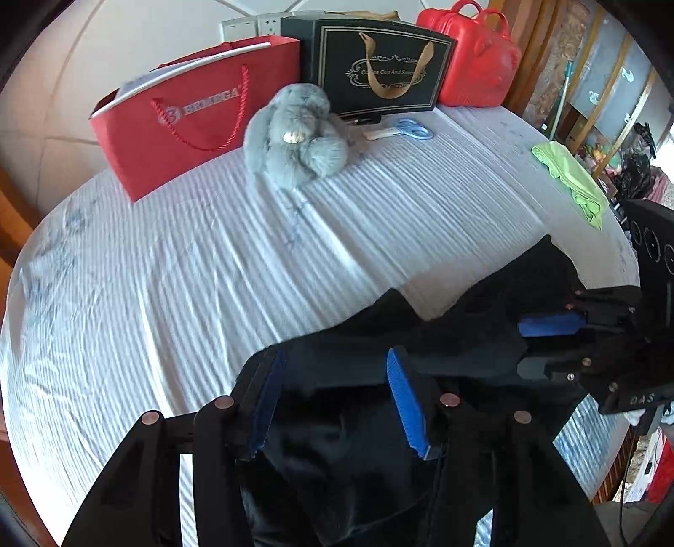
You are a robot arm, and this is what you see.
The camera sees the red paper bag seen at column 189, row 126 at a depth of 23.4 cm.
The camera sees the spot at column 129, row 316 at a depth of 20.5 cm.
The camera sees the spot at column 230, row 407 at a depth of 7.3 cm.
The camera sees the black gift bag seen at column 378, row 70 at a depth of 29.1 cm.
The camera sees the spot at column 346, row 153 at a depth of 27.7 cm.
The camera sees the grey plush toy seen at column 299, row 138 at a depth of 25.3 cm.
